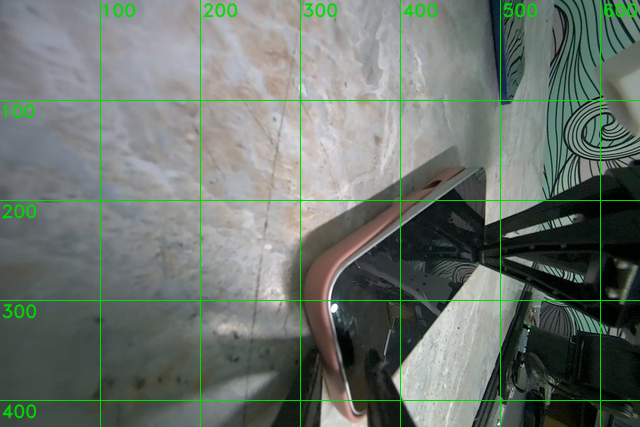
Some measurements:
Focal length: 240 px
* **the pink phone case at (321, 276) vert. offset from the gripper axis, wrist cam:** up by 3.5 centimetres
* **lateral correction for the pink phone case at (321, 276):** left by 0.6 centimetres
